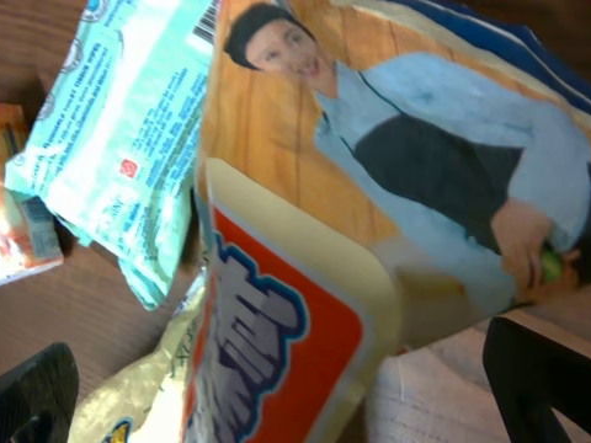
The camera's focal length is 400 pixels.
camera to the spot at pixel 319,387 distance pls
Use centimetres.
Approx. 5.5 centimetres
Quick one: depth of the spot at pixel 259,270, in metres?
Approx. 0.060 metres
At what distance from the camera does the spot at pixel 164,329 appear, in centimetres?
Approx. 16.7 centimetres
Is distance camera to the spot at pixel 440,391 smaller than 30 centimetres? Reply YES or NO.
YES
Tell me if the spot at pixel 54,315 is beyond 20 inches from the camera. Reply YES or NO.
NO
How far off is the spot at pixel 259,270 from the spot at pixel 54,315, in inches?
Approx. 6.6 inches
